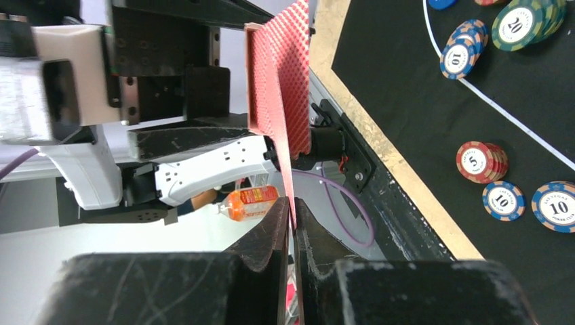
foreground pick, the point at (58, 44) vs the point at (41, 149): the point at (58, 44)
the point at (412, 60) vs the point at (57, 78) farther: the point at (412, 60)
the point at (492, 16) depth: 27.9 cm
